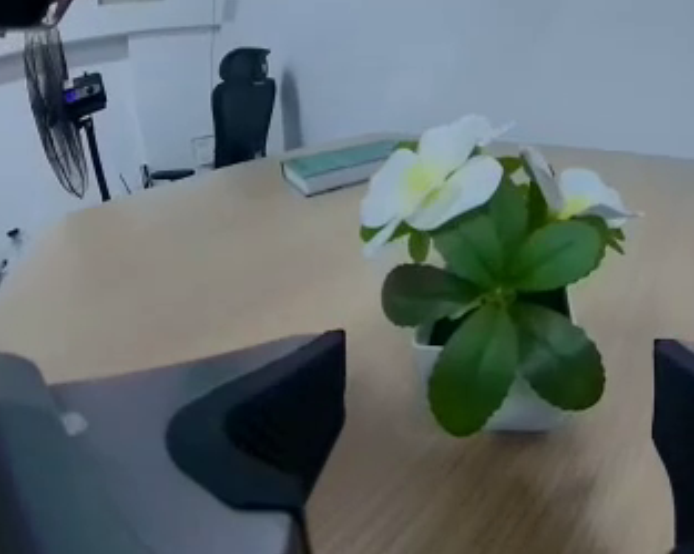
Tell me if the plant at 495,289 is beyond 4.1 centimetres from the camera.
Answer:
Yes
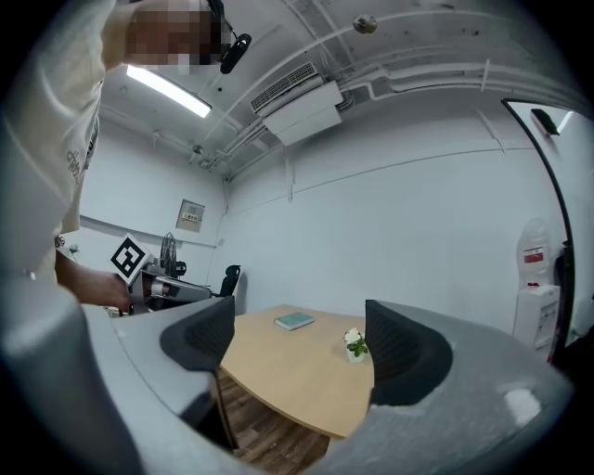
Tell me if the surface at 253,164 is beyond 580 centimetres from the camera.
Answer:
No
